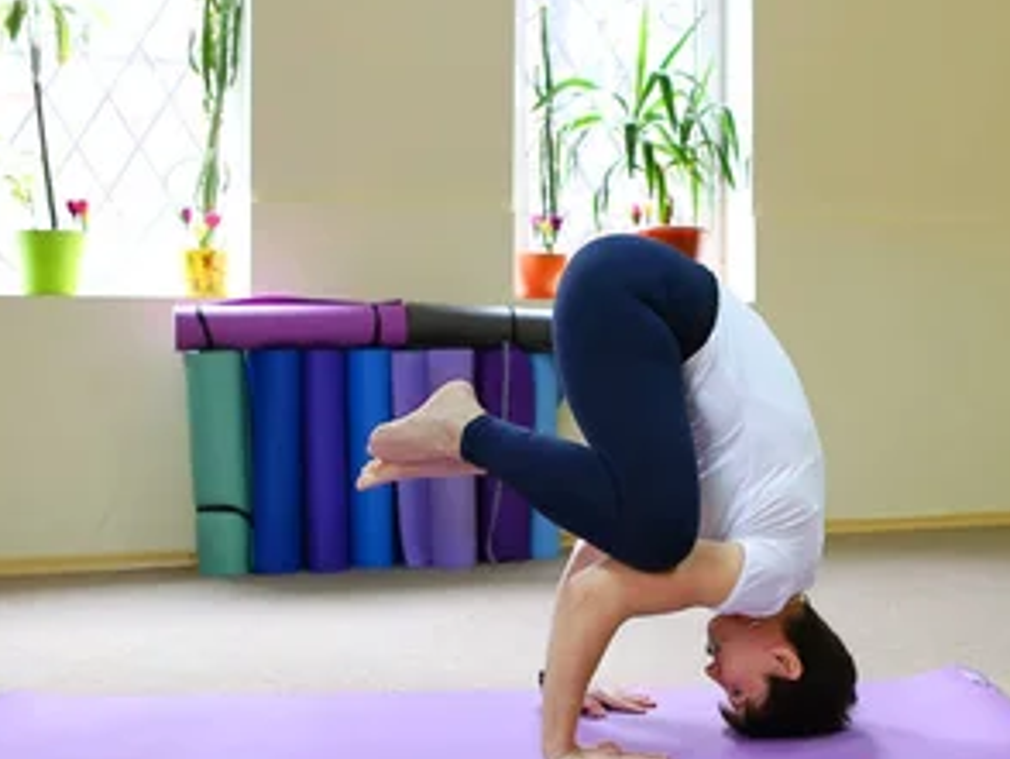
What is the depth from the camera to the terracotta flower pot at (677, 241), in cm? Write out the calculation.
Edges: (640, 230), (699, 257)
True span parallel to the image plane ≈ 20.3 cm
Apparent span = √((699 - 640)² + (257 - 230)²) = 65 px
Focal length ≈ 1390 px
Distance = focal length × true span / apparent span = 1390 × 20.3 / 65 = 434.1 cm
